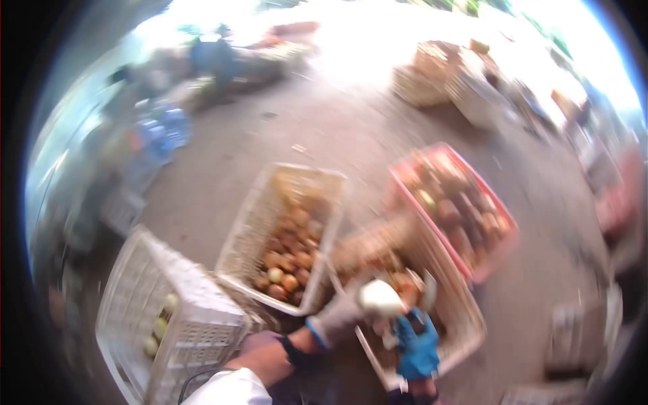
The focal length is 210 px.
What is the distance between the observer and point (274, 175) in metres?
0.78

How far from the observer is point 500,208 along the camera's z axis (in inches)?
26.31

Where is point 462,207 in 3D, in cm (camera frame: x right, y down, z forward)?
(44.0, -0.6, 66.8)

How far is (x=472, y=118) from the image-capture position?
126.6 centimetres

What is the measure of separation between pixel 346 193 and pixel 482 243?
56.1cm

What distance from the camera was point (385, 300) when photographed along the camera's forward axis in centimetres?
33.8

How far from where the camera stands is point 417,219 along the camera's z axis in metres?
0.67

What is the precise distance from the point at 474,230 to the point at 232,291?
90.1 centimetres

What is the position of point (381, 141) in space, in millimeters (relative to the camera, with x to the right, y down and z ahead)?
(241, -414, 1218)

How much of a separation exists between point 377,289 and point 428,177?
0.55 m

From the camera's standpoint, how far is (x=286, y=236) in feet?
2.85

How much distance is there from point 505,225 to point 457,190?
27.3cm

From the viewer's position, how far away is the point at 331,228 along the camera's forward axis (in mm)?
680

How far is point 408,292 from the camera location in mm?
367

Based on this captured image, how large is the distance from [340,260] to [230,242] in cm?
41.9

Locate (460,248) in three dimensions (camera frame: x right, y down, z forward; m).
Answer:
(0.433, 0.144, 0.666)

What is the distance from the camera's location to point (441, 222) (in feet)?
2.26

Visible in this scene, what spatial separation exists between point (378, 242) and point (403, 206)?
164 mm
